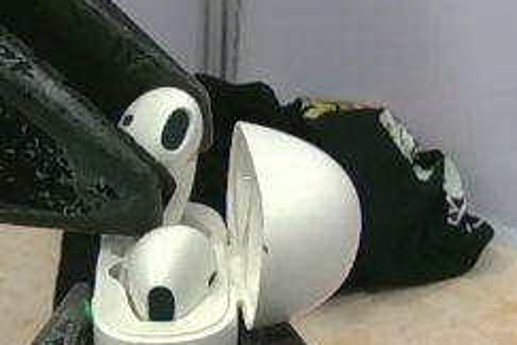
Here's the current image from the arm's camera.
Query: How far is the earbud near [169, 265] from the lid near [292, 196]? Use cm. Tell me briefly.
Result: 2.0 cm
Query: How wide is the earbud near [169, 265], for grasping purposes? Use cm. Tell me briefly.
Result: My estimate is 1.4 cm.
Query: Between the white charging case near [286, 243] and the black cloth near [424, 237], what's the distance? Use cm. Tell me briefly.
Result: That's roughly 56.0 cm.
